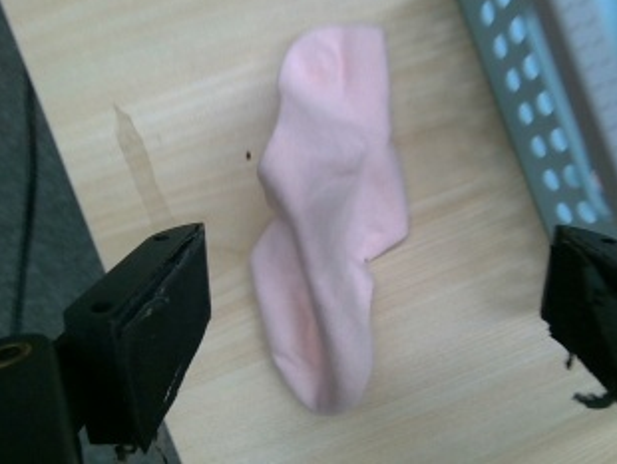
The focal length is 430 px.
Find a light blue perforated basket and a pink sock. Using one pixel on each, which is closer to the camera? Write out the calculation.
Light blue perforated basket: pixel (562, 36), depth ≈ 12.2 cm
Pink sock: pixel (331, 178), depth ≈ 18.6 cm
Compare the depths: 12.2 < 18.6
Answer: light blue perforated basket
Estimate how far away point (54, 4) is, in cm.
18.9
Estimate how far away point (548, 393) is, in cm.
20.6
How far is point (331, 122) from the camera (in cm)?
18.6
